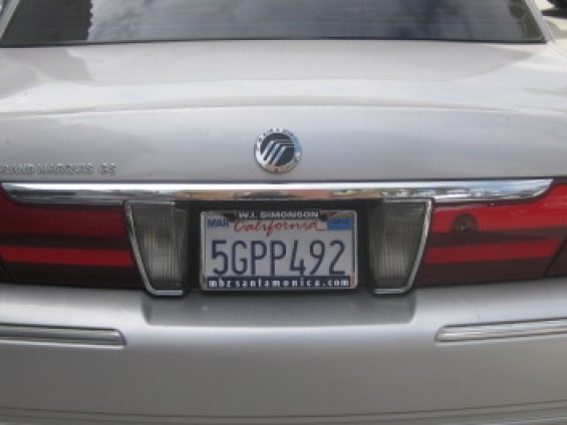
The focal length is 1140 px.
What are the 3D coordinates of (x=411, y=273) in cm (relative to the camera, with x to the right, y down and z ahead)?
(28, 13, 246)

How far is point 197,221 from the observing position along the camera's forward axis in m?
2.40

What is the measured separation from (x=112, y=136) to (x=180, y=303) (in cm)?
38

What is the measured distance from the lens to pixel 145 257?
242 centimetres

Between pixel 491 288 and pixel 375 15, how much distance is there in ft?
3.58

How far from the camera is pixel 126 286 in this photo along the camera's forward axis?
2.44m

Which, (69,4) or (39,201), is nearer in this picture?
(39,201)

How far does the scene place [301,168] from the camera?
2.34m

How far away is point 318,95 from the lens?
2.51 meters

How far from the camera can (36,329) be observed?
7.80ft

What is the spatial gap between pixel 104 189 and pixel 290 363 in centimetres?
53

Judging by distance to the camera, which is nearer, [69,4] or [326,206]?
[326,206]

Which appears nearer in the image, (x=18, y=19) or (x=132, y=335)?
(x=132, y=335)

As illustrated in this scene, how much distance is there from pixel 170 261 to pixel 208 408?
32cm

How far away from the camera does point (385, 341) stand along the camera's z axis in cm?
236

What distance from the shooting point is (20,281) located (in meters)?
2.47

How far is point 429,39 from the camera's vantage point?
3.19 m

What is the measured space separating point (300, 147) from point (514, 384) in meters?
0.67

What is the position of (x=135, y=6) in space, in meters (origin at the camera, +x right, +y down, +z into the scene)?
(-0.43, -0.60, 3.27)

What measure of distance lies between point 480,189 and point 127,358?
2.68 ft

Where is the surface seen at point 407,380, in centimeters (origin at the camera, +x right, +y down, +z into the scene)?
(26, 35, 238)
